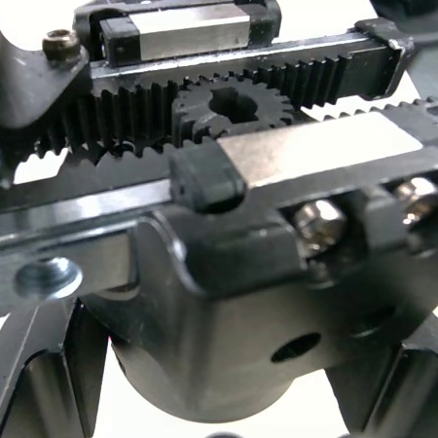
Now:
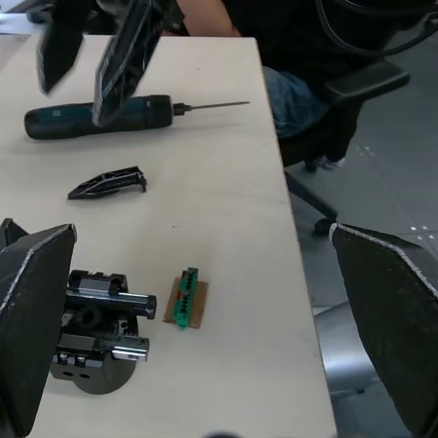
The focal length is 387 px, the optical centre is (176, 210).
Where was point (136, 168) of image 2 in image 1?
out of view
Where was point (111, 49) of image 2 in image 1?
out of view
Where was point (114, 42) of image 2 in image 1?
out of view
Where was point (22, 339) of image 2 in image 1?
on the gripper
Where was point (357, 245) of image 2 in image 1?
on the gripper
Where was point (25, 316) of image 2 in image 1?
on the gripper
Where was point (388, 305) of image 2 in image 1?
on the gripper
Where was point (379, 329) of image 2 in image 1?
on the gripper
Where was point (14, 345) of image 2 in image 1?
on the gripper
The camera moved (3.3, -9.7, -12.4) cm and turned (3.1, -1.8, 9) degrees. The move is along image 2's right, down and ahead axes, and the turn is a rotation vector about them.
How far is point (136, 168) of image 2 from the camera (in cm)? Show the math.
Match in image 1: out of view, so can't triangulate
Depth by eye ≈ 37.4 cm
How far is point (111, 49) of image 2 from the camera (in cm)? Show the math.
Match in image 1: out of view, so can't triangulate
Depth by eye ≈ 20.8 cm
